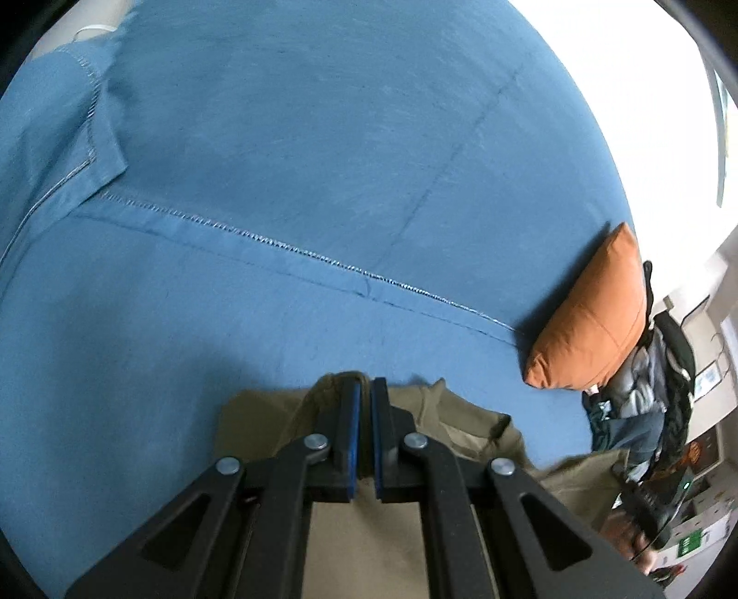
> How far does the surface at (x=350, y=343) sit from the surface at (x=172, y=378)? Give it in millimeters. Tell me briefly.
The distance of the surface at (x=172, y=378) from the surface at (x=350, y=343) is about 192 mm.
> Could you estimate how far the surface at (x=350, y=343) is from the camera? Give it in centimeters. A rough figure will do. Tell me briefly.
In camera coordinates, the surface at (x=350, y=343) has a depth of 32 cm.
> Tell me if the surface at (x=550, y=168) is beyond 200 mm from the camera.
yes
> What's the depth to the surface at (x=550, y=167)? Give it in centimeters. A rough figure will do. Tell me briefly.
The surface at (x=550, y=167) sits 29 cm from the camera.
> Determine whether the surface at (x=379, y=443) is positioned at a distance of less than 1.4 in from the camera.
no
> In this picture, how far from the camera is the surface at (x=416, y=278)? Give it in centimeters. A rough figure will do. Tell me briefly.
The surface at (x=416, y=278) lies at roughly 43 cm from the camera.
